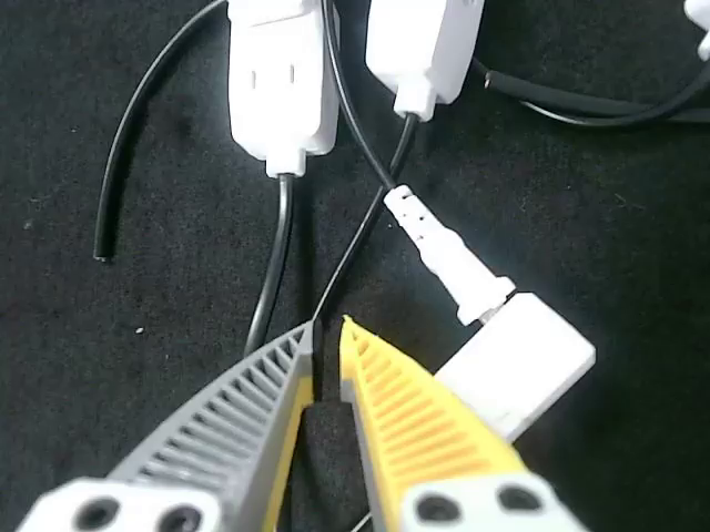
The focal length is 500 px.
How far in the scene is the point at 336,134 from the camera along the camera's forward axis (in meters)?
0.161

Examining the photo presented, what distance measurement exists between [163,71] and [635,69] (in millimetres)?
152

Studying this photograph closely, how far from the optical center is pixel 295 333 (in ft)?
0.396

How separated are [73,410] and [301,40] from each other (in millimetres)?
139

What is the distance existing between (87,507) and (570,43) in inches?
6.27

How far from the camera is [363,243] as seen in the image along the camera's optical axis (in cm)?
15.1

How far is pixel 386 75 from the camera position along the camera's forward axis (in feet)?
0.410

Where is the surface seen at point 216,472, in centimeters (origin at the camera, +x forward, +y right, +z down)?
(8.1, -2.0, 3.4)

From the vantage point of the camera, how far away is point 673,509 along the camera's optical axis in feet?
0.398

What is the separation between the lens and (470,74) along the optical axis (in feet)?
0.500

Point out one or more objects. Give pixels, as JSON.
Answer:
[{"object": "black cord", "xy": [355, 245]}]

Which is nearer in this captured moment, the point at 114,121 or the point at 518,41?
the point at 518,41

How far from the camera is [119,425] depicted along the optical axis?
0.536ft

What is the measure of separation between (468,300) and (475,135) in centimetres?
5.6

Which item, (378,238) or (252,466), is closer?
(252,466)

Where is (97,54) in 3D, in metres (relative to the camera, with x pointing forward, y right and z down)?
(0.192, -0.093, -0.078)

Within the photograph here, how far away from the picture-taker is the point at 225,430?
0.297 feet

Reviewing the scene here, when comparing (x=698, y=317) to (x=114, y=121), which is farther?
(x=114, y=121)
